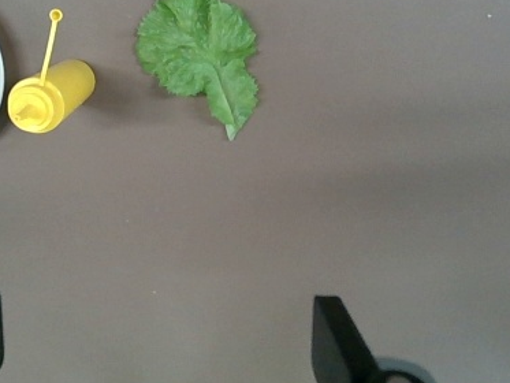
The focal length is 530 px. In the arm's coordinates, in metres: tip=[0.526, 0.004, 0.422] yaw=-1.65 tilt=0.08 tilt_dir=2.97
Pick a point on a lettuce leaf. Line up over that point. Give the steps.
Lettuce leaf: pixel (196, 38)
Where the gripper would land: (186, 95)
Gap right in the picture ≈ 0.012 m
Gap up in the picture ≈ 0.063 m
Picture right, in the arm's axes = (cos(yaw), sin(yaw)) = (cos(-1.65), sin(-1.65)) = (-0.079, -0.997)
Picture up, in the arm's axes = (-sin(yaw), cos(yaw)) = (0.997, -0.079)
Move = gap right · picture right + gap up · picture up = 0.012 · (-0.079, -0.997) + 0.063 · (0.997, -0.079) = (0.062, -0.017) m
New position = tip + move = (0.526, 0.004) + (0.062, -0.017) = (0.588, -0.013) m
Distance to move = √(0.062² + (-0.017)²) = 0.064 m
Lined up to begin with (within 0.02 m)? 0.064 ≥ 0.02, so no
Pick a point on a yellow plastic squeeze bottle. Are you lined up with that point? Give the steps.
Yellow plastic squeeze bottle: pixel (44, 99)
Where the gripper would land: (186, 95)
Gap right in the picture ≈ -0.111 m
Gap up in the picture ≈ 0.023 m
Picture right, in the arm's axes = (cos(yaw), sin(yaw)) = (cos(-1.65), sin(-1.65)) = (-0.079, -0.997)
Picture up, in the arm's axes = (-sin(yaw), cos(yaw)) = (0.997, -0.079)
Move = gap right · picture right + gap up · picture up = -0.111 · (-0.079, -0.997) + 0.023 · (0.997, -0.079) = (0.032, 0.109) m
New position = tip + move = (0.526, 0.004) + (0.032, 0.109) = (0.558, 0.113) m
Distance to move = √(0.032² + 0.109²) = 0.114 m
Lined up (within 0.02 m)? 0.114 ≥ 0.02, so no
